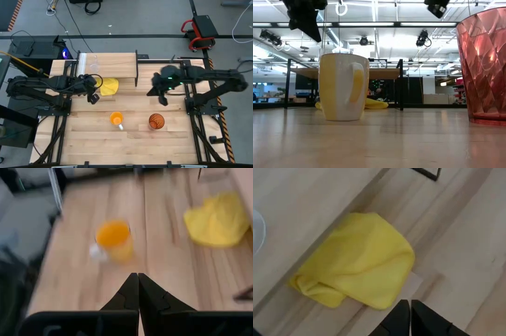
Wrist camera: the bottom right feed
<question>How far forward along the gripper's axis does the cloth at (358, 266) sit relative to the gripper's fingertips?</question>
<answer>20.3 cm</answer>
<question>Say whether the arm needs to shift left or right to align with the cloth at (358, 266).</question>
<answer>Left</answer>
